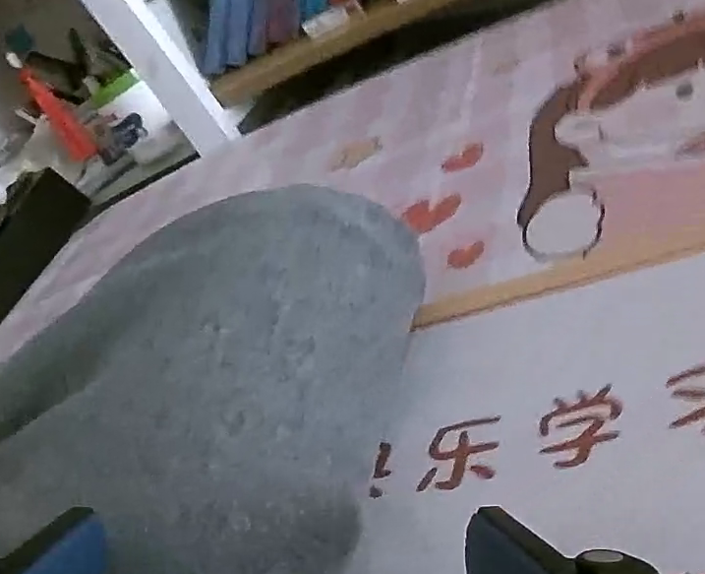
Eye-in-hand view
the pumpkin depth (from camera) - not found
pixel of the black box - (x=12, y=261)
